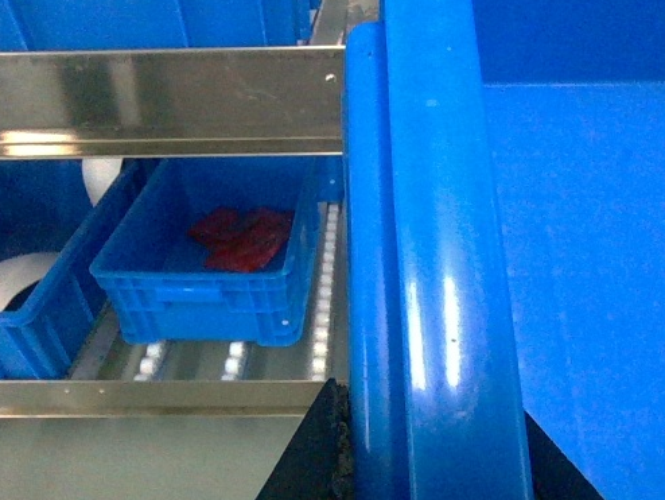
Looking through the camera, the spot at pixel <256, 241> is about 109 cm away.
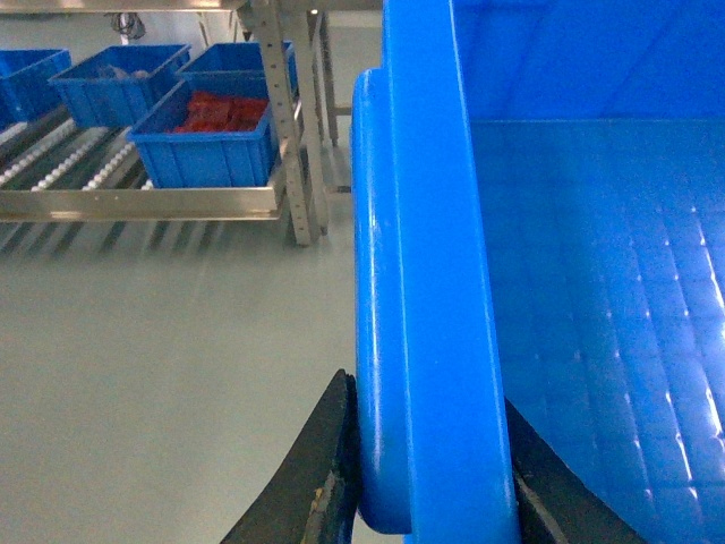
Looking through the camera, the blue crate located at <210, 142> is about 113 cm away.
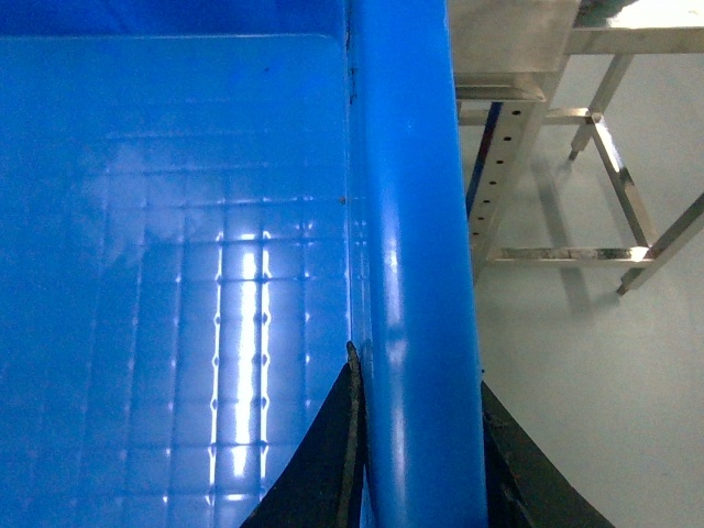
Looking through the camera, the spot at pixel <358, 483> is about 7 cm away.
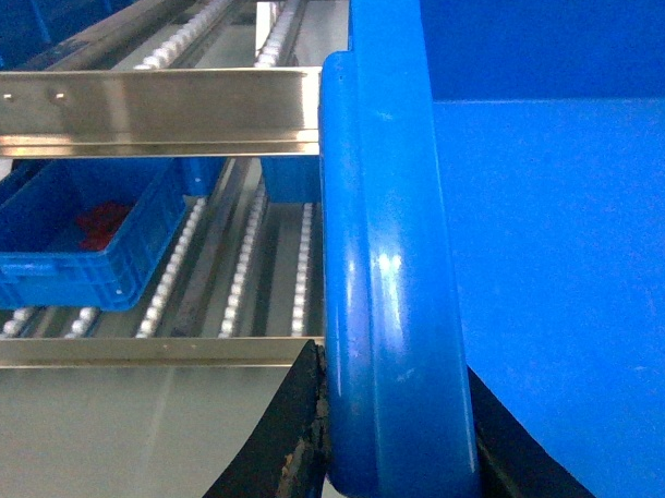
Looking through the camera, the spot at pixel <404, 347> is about 7 cm away.
